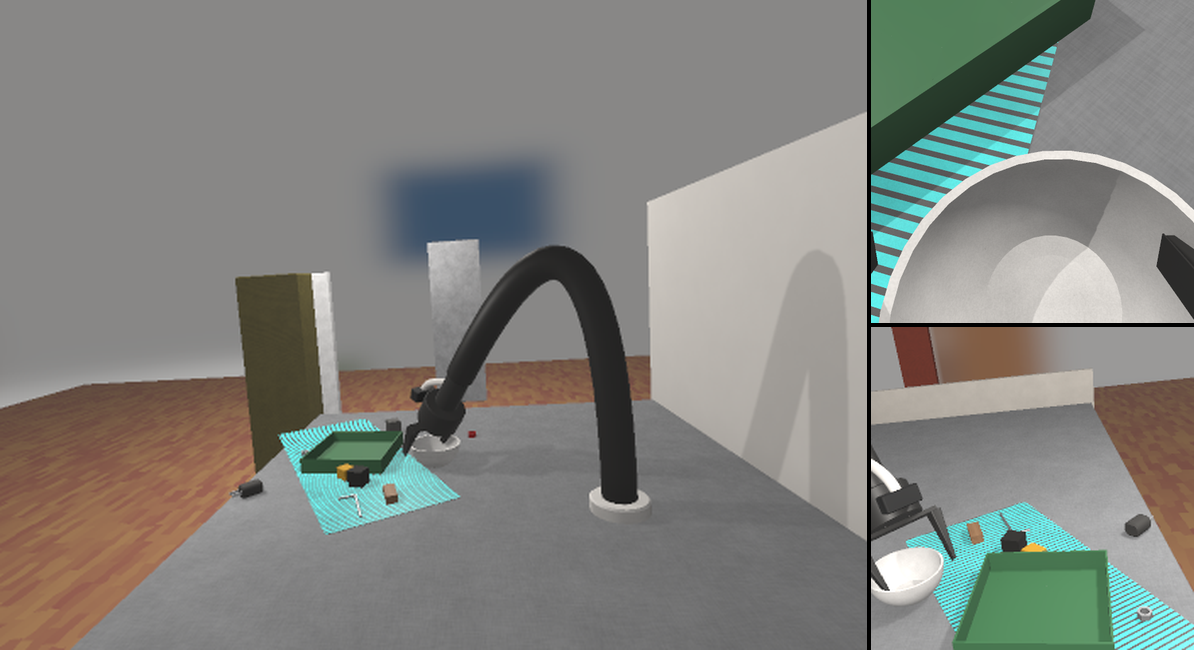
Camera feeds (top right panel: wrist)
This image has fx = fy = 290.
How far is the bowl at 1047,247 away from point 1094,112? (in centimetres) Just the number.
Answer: 7.3
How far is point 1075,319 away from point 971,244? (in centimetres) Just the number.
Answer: 5.1
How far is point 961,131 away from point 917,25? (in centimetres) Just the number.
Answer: 7.2
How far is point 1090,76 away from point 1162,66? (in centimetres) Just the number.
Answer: 4.0
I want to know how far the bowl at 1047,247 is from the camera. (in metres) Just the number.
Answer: 0.123
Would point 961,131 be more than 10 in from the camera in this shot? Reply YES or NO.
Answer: NO
